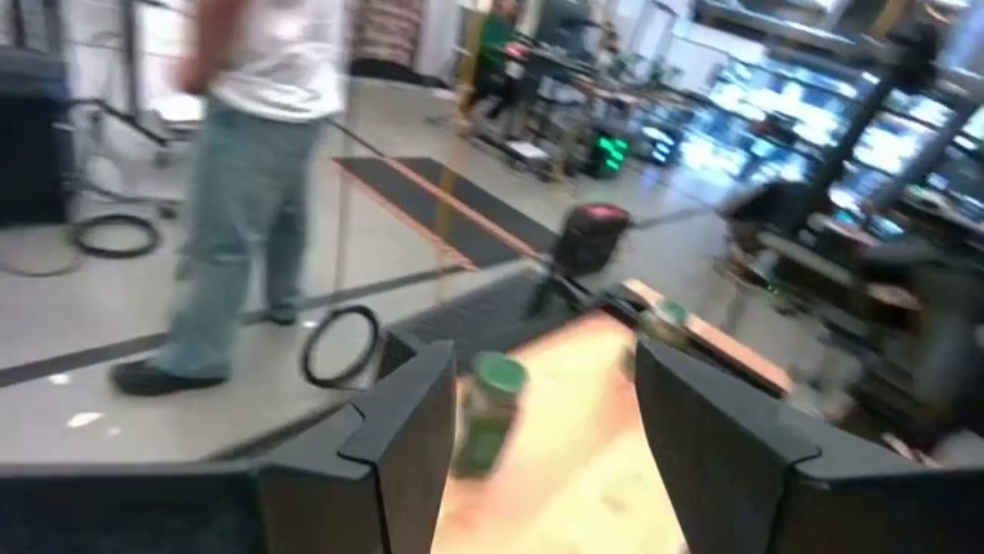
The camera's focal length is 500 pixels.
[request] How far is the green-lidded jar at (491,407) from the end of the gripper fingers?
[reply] About 28.8 cm.
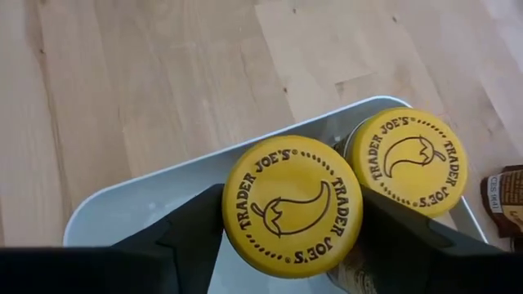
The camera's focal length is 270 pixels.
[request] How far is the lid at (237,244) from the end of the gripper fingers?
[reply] About 3.3 cm.
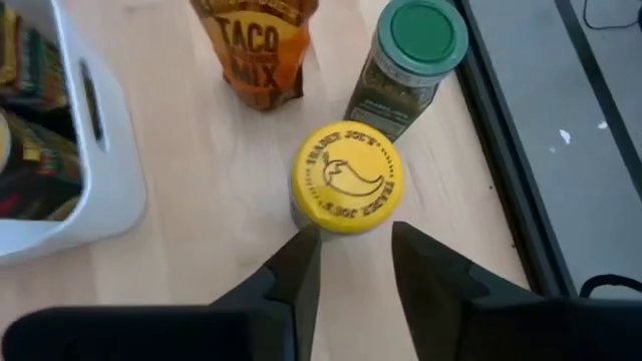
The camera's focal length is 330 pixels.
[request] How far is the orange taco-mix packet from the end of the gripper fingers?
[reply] About 12.9 cm.
